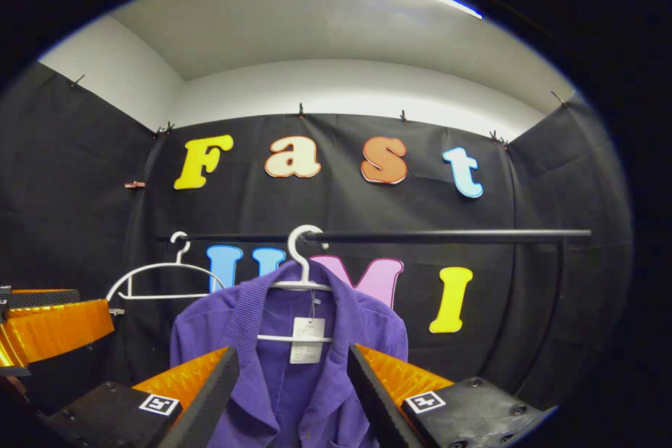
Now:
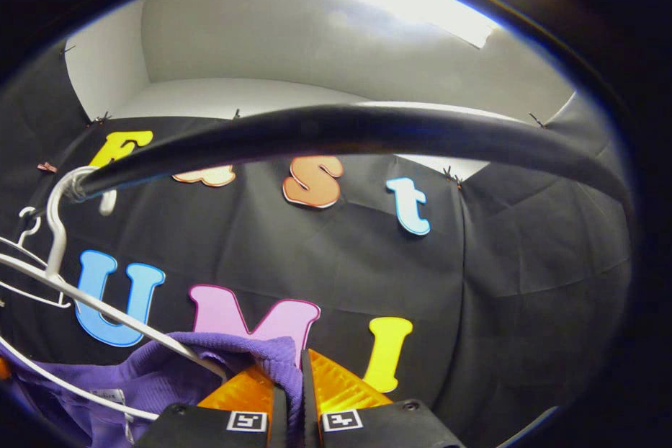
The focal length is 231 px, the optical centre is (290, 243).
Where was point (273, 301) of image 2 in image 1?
[369, 261]
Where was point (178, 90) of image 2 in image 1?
[219, 83]
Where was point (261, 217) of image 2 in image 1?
[350, 197]
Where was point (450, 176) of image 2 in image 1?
[496, 138]
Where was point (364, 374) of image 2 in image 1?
[435, 316]
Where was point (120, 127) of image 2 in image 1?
[193, 135]
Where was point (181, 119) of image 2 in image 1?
[250, 119]
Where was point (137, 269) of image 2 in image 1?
[262, 252]
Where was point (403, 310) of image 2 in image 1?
[465, 260]
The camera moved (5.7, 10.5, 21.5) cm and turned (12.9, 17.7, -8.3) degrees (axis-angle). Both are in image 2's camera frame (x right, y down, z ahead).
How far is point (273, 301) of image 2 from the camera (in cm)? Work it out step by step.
Same point in image 1: (369, 261)
Lens distortion: too large to triangulate
Depth by eye ≈ 60.5 cm
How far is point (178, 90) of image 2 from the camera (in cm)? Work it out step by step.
Same point in image 1: (219, 83)
Lens distortion: too large to triangulate
Depth by eye ≈ 127.2 cm
